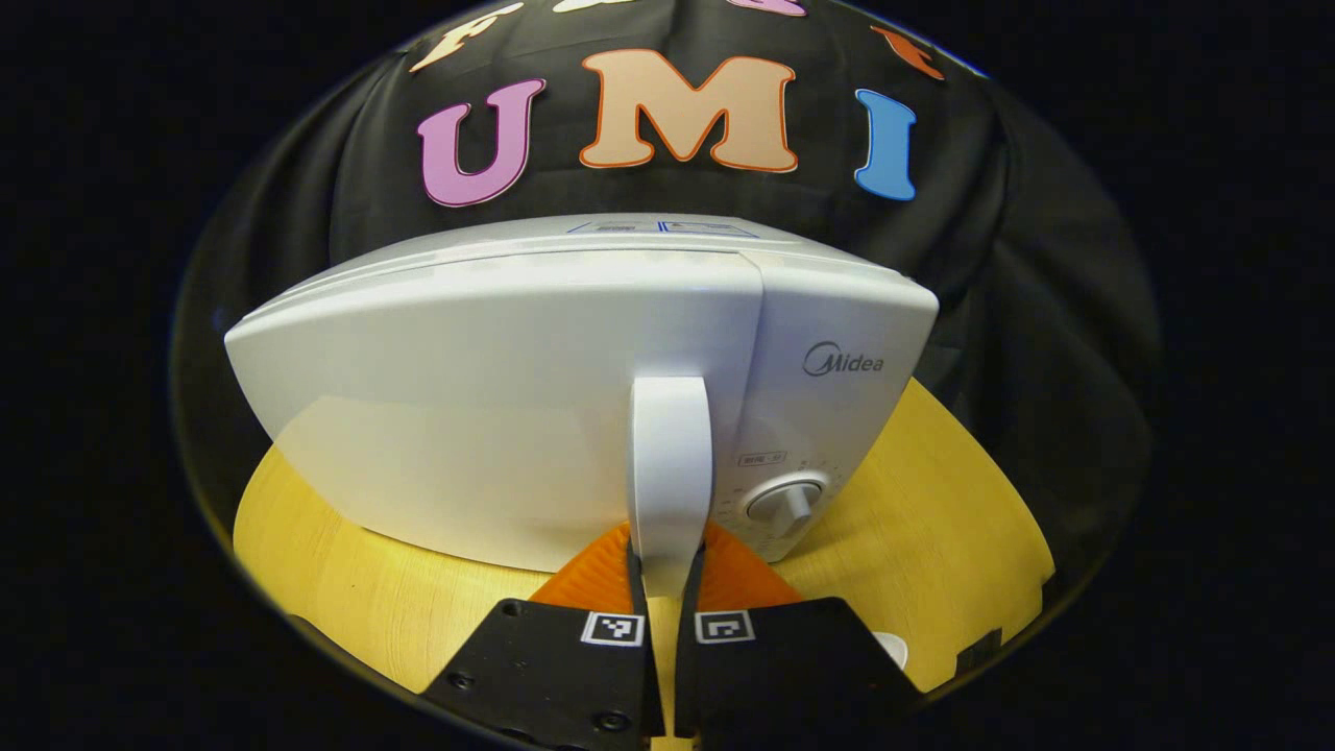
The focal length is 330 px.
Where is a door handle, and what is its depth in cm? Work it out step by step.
Location: (670, 459)
Opposite edges: (628, 487), (712, 487)
Size in pixels = 712 - 628 = 84 px
Actual size: about 2.1 cm
Depth = focal length * actual size / size in pixels = 330 * 2.1 / 84 = 8.2 cm
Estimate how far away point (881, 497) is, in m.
0.28
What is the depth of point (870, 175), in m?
0.40
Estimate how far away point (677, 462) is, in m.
0.08
